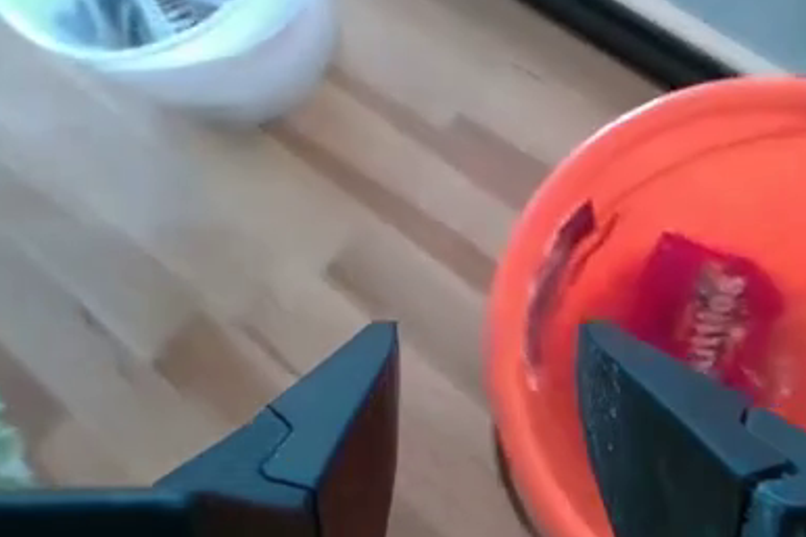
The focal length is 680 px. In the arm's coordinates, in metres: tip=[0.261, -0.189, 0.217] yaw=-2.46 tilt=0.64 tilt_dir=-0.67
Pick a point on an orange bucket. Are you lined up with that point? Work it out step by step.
Orange bucket: at (794, 126)
Where the gripper would land, going straight down: (521, 377)
Error right in the image ≈ 0.089 m
Error up in the image ≈ 0.078 m
Image right, in the arm's axes = (cos(yaw), sin(yaw)) = (cos(-2.46), sin(-2.46)) = (-0.777, -0.630)
Image up, in the arm's axes = (-sin(yaw), cos(yaw)) = (0.630, -0.777)
Move = error right · image right + error up · image up = 0.089 · (-0.777, -0.630) + 0.078 · (0.630, -0.777) = (-0.020, -0.117) m
Target = tip + move = (0.261, -0.189) + (-0.020, -0.117) = (0.241, -0.306) m
Length of the move = √((-0.020)² + (-0.117)²) = 0.119 m
Lined up (within 0.02 m)? 0.119 ≥ 0.02, so no
